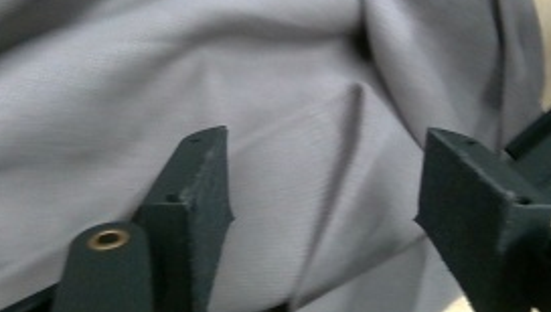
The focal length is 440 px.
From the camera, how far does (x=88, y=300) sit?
0.054 meters

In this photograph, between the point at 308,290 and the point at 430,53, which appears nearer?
the point at 308,290

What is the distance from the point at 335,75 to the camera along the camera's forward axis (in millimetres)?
166

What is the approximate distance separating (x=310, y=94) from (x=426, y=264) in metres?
0.070

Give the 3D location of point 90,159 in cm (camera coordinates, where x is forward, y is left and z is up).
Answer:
(12.0, 5.0, -0.1)

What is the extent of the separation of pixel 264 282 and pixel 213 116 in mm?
54

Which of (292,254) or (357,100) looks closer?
(292,254)

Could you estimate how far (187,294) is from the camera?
2.89 inches

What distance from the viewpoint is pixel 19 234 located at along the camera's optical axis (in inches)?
4.60

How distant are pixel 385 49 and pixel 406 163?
44 millimetres

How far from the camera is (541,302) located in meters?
0.068

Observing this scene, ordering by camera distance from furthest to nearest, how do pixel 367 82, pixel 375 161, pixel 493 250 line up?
pixel 367 82 > pixel 375 161 > pixel 493 250

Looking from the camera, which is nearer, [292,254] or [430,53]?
[292,254]

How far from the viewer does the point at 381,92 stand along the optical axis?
0.168m

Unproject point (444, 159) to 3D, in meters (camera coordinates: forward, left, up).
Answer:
(0.089, -0.035, -0.001)

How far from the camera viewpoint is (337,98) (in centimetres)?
16.1

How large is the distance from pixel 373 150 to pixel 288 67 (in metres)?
0.044

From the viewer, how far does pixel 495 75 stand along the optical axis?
0.568 feet

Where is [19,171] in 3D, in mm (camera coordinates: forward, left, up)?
(125, 72, -4)

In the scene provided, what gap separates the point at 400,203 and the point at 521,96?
74 mm

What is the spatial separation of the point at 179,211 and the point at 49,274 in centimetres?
5.3

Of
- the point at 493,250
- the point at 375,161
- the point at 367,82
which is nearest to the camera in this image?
the point at 493,250

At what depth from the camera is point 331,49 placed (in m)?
0.169
